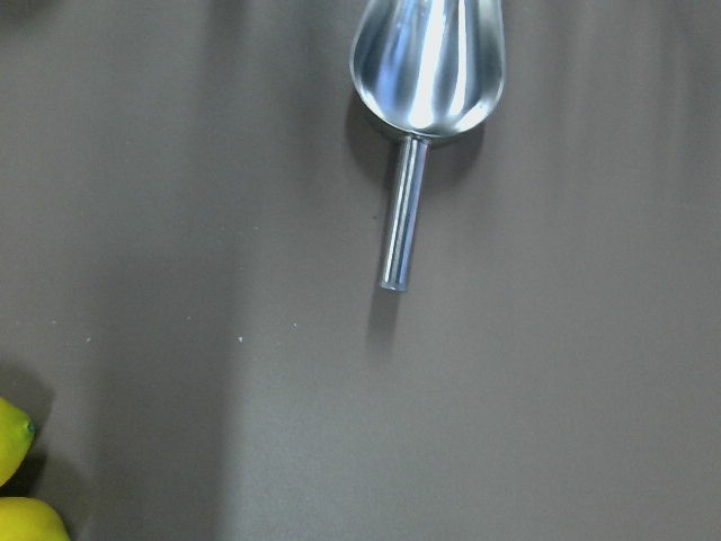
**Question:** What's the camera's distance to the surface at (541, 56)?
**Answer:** 367 mm

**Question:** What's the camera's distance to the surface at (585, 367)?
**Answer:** 366 mm

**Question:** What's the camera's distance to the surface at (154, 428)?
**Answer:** 342 mm

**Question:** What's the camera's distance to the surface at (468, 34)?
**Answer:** 338 mm

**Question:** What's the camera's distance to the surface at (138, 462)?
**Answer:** 340 mm

